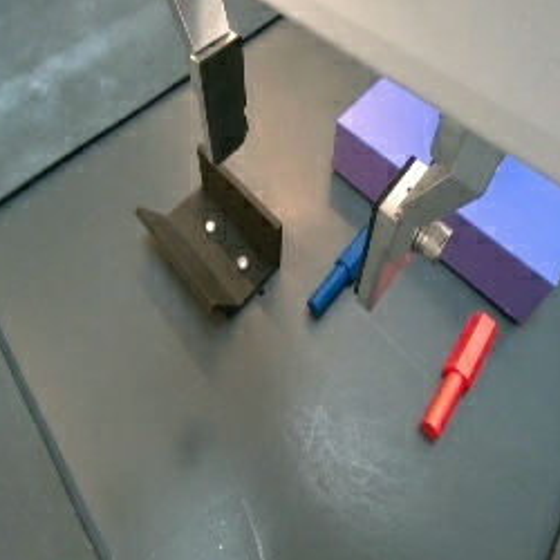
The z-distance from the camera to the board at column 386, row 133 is 37 cm.
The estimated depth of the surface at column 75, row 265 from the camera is 35 cm.
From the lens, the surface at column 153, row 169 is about 42 cm away.
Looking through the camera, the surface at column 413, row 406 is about 30 cm away.
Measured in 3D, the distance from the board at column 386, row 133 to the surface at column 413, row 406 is 21 cm.
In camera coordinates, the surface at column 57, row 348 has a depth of 31 cm.
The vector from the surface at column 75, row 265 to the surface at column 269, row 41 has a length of 38 cm.
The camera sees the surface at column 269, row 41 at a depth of 54 cm.
